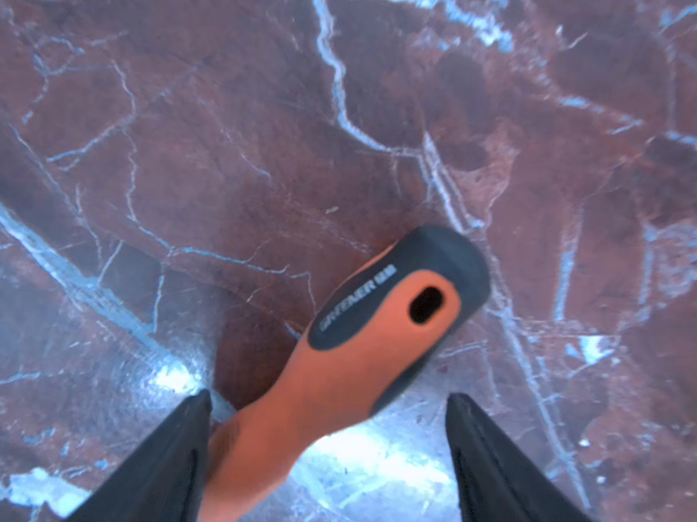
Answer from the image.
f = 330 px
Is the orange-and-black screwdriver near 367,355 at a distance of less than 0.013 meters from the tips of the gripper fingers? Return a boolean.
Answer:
False
